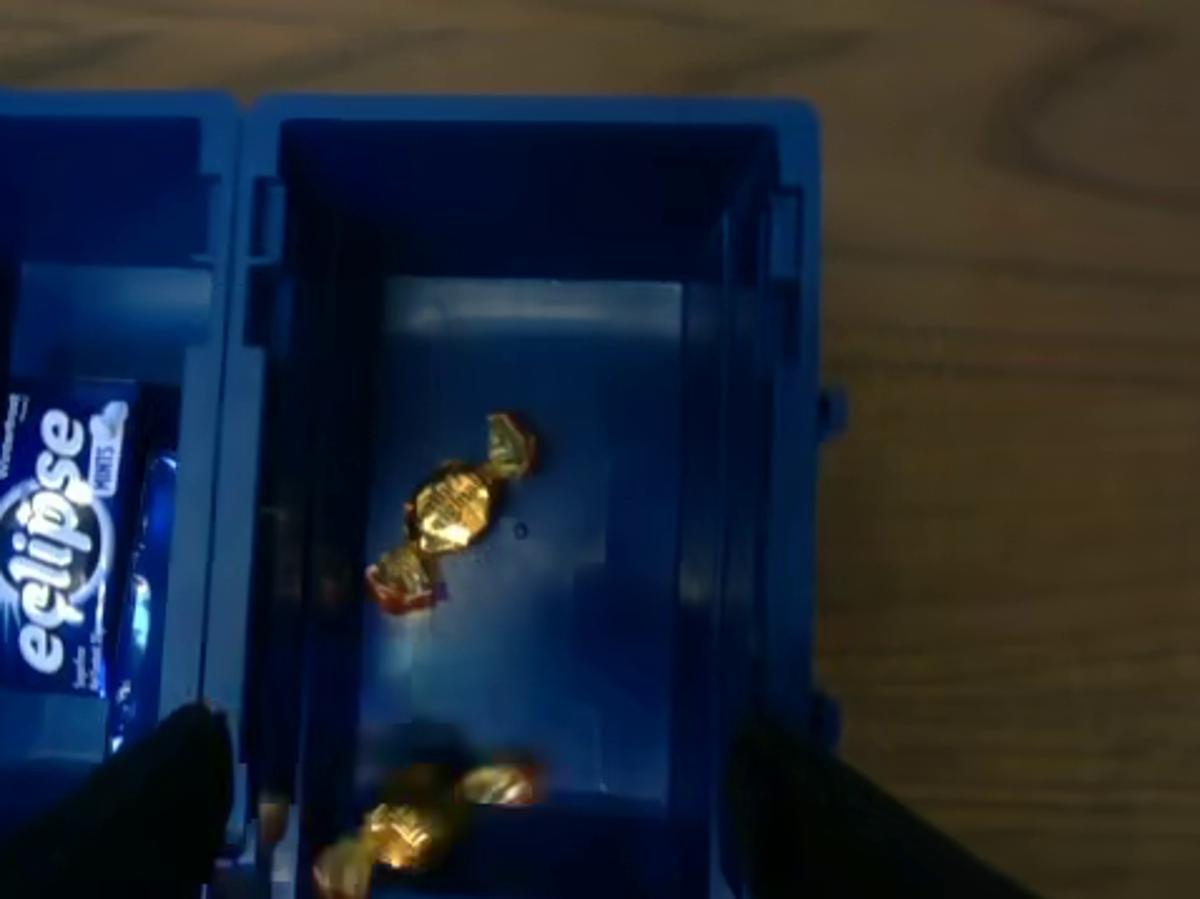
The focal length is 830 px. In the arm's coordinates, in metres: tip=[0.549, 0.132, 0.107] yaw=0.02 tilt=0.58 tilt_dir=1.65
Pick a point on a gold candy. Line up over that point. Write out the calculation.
Gold candy: at (410, 822)
Going straight down, the gripper lands at: (510, 617)
Error right in the picture ≈ -0.021 m
Error up in the picture ≈ -0.045 m
Picture right, in the arm's axes = (cos(yaw), sin(yaw)) = (cos(0.02), sin(0.02)) = (1.000, 0.020)
Picture up, in the arm's axes = (-sin(yaw), cos(yaw)) = (-0.020, 1.000)
Move = error right × picture right + error up × picture up = -0.021 × (1.000, 0.020) + (-0.045) × (-0.020, 1.000) = (-0.020, -0.045) m
Target = tip + move = (0.549, 0.132) + (-0.020, -0.045) = (0.529, 0.087) m
Length of the move = √((-0.020)² + (-0.045)²) = 0.049 m
Lined up before moving (within 0.02 m)? 0.049 ≥ 0.02, so no
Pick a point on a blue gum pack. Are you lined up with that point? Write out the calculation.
Blue gum pack: at (66, 566)
Going straight down, the gripper lands at: (510, 617)
Error right in the picture ≈ -0.102 m
Error up in the picture ≈ 0.011 m
Picture right, in the arm's axes = (cos(yaw), sin(yaw)) = (cos(0.02), sin(0.02)) = (1.000, 0.020)
Picture up, in the arm's axes = (-sin(yaw), cos(yaw)) = (-0.020, 1.000)
Move = error right × picture right + error up × picture up = -0.102 × (1.000, 0.020) + 0.011 × (-0.020, 1.000) = (-0.102, 0.009) m
Target = tip + move = (0.549, 0.132) + (-0.102, 0.009) = (0.447, 0.141) m
Length of the move = √((-0.102)² + 0.009²) = 0.102 m
Lined up (within 0.02 m)? 0.102 ≥ 0.02, so no
